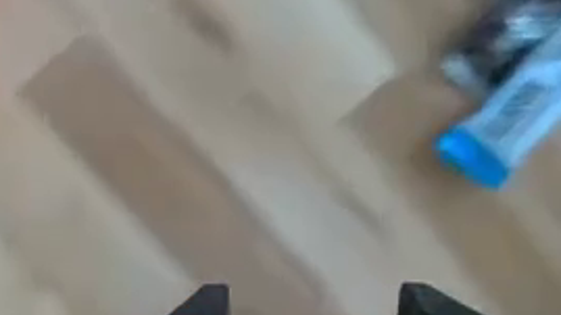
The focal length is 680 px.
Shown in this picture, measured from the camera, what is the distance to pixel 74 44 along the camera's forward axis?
28.8 centimetres

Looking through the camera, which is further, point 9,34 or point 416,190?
point 416,190

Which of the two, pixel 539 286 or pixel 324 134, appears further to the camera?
pixel 539 286

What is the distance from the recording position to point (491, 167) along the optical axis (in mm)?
301

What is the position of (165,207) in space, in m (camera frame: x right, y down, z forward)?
(-0.051, 0.023, 0.301)

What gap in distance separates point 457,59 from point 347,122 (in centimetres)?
5.6

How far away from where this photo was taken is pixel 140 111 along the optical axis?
0.966ft

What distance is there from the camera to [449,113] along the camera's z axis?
1.017 feet

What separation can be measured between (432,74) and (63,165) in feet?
0.553

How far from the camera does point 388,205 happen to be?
0.312 metres

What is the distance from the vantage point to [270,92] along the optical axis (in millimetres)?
300

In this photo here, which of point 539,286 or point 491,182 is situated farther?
point 539,286

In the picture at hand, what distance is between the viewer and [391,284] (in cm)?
31.7

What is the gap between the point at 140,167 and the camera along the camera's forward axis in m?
0.297

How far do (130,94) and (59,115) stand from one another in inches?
1.26

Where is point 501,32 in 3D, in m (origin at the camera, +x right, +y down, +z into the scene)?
(0.096, -0.054, 0.301)

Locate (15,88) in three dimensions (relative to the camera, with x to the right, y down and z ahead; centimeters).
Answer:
(-11.3, -2.9, 28.7)

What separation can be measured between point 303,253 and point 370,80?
84 mm

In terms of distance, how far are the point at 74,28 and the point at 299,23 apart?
96mm

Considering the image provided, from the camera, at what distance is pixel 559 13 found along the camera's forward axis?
297 millimetres

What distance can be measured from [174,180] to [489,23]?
15.5 cm
